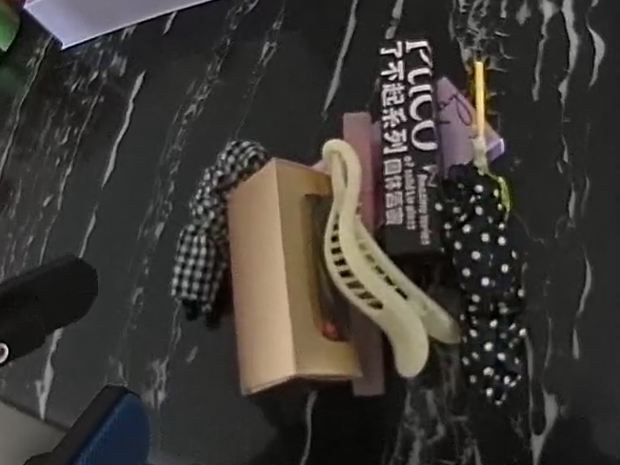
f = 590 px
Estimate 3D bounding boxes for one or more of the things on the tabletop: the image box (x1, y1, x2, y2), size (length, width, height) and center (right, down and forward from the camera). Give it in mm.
1. brown cardboard box: [228, 160, 361, 394]; [96, 51, 54]; [-7, 25, 272] mm
2. black polka dot scrunchie: [440, 166, 527, 404]; [95, 28, 47]; [76, 24, 241] mm

